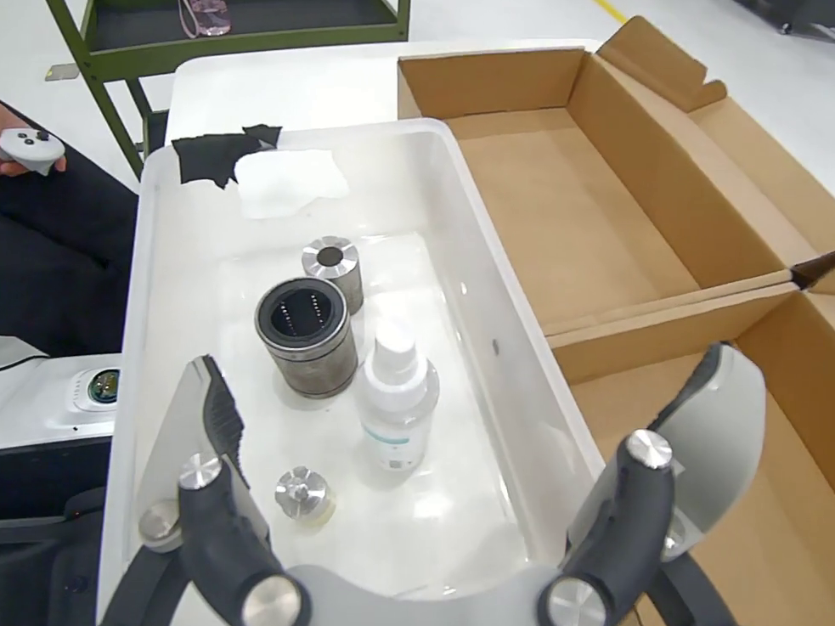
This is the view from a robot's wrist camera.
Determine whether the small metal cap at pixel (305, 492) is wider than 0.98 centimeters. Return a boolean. True
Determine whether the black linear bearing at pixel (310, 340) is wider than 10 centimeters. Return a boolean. False
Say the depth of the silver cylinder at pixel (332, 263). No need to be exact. 27 centimeters.
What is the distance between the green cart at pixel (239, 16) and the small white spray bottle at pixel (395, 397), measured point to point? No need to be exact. 115 centimeters.
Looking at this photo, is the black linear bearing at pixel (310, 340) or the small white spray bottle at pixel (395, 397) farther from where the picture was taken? The black linear bearing.
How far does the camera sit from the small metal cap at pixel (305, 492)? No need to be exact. 20 centimeters.
